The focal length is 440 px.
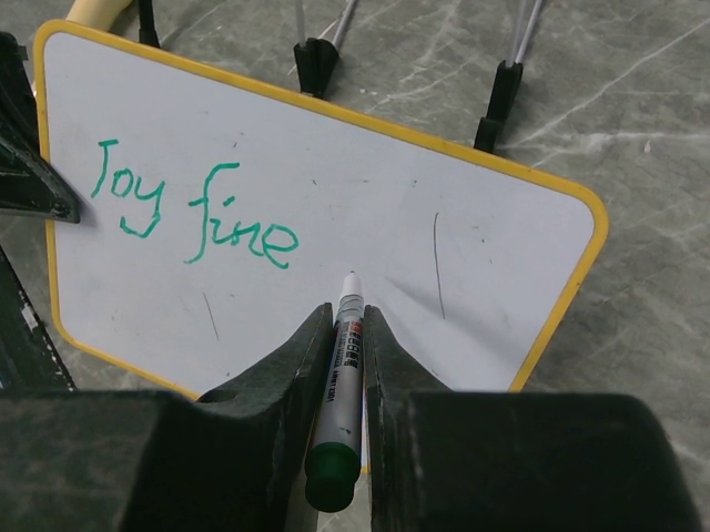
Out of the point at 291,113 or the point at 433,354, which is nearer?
the point at 291,113

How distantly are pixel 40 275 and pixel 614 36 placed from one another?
538 millimetres

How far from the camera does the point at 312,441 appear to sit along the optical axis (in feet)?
0.285

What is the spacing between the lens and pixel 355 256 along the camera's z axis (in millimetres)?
225

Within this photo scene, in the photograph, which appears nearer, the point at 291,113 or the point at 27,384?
the point at 291,113

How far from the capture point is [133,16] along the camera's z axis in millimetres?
453

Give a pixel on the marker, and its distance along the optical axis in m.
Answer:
[342, 347], 0.121 m

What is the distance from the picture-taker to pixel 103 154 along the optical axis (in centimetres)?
23.9

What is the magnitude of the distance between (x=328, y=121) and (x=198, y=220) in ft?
0.314

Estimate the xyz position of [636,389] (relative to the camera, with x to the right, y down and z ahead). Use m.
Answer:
(0.161, 0.074, 0.255)

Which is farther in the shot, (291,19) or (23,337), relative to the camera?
(23,337)

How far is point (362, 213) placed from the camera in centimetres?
21.6

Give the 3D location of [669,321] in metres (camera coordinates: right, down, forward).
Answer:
(0.181, 0.035, 0.255)

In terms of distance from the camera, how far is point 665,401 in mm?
249

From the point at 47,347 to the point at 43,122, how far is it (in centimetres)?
25.8

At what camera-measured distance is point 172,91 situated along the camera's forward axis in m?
0.216

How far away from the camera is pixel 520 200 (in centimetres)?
19.5

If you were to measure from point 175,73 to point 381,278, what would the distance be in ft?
0.472
